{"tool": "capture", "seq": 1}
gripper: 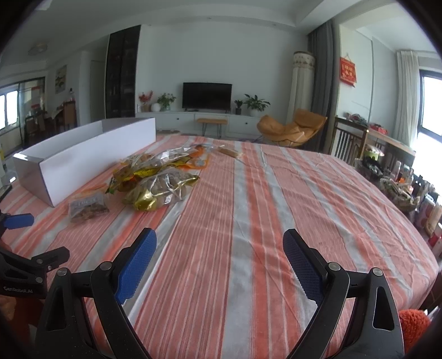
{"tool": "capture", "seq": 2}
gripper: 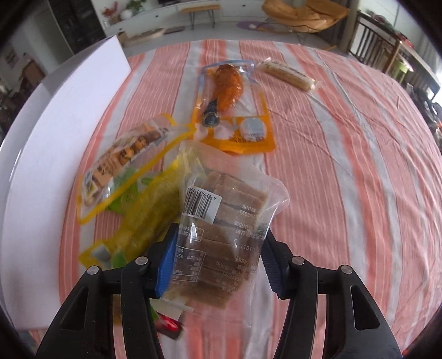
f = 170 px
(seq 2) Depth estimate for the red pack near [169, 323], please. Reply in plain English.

0.11 meters from the camera.

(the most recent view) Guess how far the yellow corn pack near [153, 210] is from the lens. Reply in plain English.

Looks like 0.14 meters.

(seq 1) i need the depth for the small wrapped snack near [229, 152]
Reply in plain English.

Looks like 0.57 meters.

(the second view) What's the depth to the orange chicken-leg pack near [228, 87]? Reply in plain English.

Depth: 0.21 meters.

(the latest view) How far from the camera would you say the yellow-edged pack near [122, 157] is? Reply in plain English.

About 0.15 meters.

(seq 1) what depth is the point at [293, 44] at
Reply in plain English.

Roughly 2.29 meters.

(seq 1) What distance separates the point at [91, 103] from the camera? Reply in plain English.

The camera is 3.37 meters from the point at [91, 103].

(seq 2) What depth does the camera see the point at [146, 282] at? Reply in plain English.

The point at [146, 282] sits about 0.06 meters away.

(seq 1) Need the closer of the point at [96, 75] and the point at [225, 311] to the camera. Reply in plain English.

The point at [225, 311] is closer.

